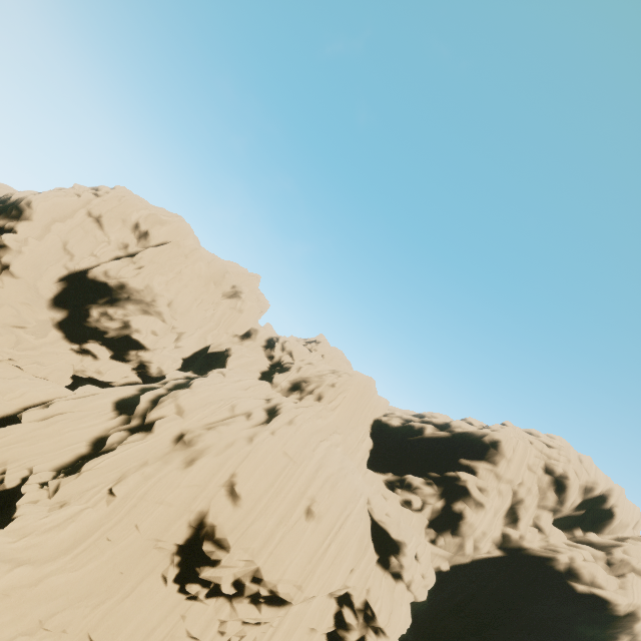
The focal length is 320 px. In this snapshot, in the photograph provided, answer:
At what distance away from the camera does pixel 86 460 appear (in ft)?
75.0

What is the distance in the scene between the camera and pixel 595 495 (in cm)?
3425

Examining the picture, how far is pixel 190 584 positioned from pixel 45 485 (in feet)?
35.5

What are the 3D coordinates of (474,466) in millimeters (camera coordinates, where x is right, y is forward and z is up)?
(16204, 33781, -15360)

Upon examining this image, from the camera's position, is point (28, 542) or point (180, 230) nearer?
point (28, 542)

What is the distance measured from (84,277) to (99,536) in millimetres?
25063

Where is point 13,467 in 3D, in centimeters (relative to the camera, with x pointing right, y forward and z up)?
(-1989, 2077, -951)

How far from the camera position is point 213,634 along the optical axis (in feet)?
64.1

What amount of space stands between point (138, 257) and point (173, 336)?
443 inches

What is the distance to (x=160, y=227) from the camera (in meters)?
35.5

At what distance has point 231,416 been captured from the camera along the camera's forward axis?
95.9 feet

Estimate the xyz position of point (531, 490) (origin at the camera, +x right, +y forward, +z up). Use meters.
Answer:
(22.12, 33.62, -17.81)

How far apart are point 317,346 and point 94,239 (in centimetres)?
3842

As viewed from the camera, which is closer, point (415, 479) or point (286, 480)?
point (286, 480)

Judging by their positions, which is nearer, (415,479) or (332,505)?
(332,505)

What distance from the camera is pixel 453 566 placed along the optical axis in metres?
32.4

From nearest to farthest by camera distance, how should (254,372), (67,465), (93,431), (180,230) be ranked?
(67,465) < (93,431) < (180,230) < (254,372)

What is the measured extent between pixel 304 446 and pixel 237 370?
15381 mm

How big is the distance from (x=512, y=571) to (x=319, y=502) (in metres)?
23.9

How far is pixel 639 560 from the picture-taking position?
1208 inches

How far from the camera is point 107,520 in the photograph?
63.3 feet

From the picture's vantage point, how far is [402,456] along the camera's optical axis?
1483 inches

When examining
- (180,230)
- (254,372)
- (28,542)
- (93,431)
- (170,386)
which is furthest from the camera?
(254,372)
